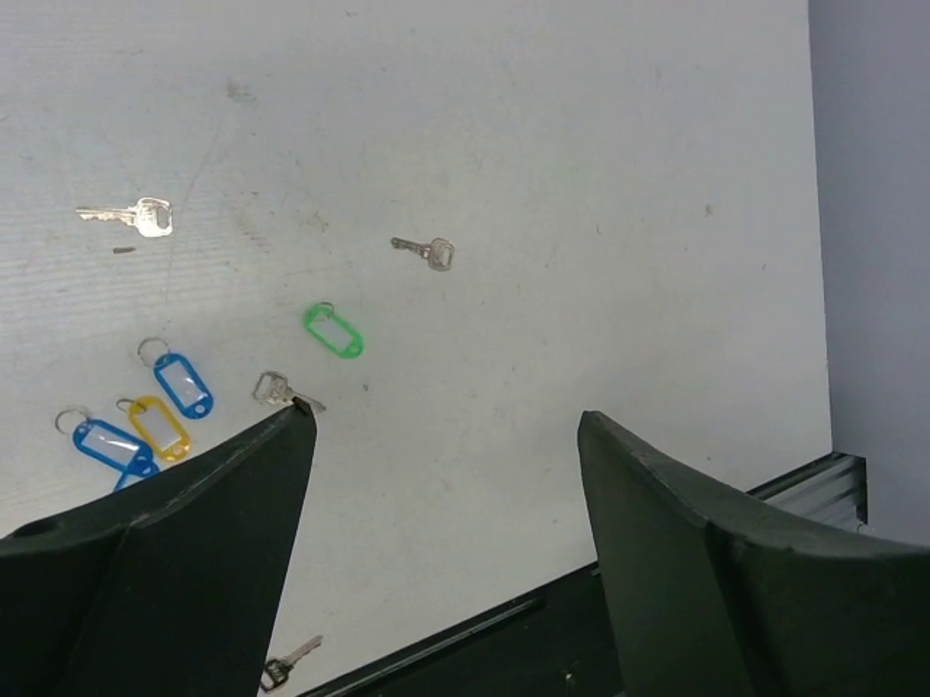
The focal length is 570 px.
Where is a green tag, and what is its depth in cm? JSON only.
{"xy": [327, 327], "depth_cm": 42.1}
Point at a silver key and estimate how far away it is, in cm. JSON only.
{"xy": [150, 217], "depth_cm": 36.5}
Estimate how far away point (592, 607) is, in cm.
55.7
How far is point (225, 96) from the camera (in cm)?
37.9
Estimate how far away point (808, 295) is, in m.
0.664
